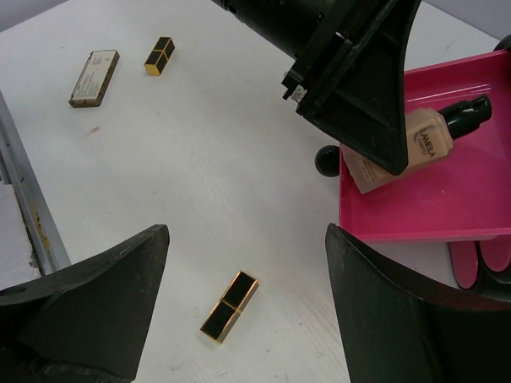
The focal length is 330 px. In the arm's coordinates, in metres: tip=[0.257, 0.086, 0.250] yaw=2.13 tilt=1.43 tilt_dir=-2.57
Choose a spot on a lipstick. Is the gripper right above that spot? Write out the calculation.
Lipstick: pixel (229, 304)
Going straight down, the gripper lands at: (275, 326)
Error right in the picture ≈ -0.046 m
Error up in the picture ≈ 0.018 m
Picture right, in the arm's axes = (cos(yaw), sin(yaw)) = (cos(2.13), sin(2.13)) = (-0.531, 0.848)
Picture up, in the arm's axes = (-sin(yaw), cos(yaw)) = (-0.848, -0.531)
Move = error right × picture right + error up × picture up = -0.046 × (-0.531, 0.848) + 0.018 × (-0.848, -0.531) = (0.009, -0.049) m
Goal = tip + move = (0.257, 0.086) + (0.009, -0.049) = (0.266, 0.037) m
Distance to move = √(0.009² + (-0.049)²) = 0.050 m
Lined up (within 0.02 m)? 0.050 ≥ 0.02, so no
